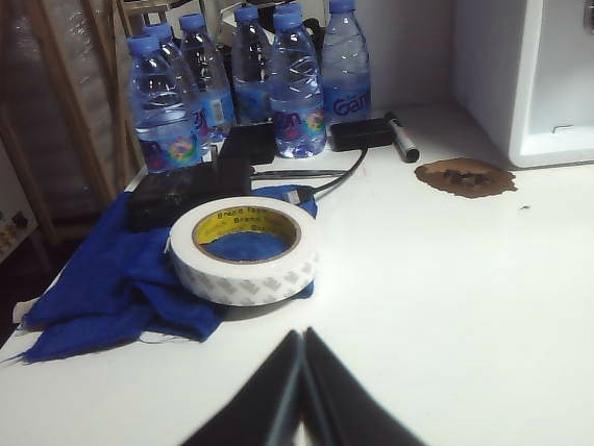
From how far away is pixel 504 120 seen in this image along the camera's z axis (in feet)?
1.620

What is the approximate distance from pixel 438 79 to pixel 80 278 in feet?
1.777

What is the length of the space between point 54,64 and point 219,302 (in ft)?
5.509

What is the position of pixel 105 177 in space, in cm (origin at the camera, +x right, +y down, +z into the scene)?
(-76.2, -18.1, 189.9)

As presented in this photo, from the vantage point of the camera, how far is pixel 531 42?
1.398 feet

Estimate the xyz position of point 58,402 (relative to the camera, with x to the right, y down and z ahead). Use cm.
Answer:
(-15.5, 11.7, 30.9)

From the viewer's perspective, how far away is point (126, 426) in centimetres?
28.9

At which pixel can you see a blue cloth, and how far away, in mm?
(115, 282), 378 mm

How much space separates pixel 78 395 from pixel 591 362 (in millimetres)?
324

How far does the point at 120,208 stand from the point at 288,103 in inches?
8.95

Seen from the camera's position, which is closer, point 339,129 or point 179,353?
point 179,353

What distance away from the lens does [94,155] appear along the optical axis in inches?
72.01

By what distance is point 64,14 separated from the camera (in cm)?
173.6

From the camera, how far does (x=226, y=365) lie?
1.042 feet

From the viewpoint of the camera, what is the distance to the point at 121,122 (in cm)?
198.3

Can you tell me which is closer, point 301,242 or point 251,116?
point 301,242

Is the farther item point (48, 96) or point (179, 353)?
point (48, 96)

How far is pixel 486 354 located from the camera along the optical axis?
0.984ft
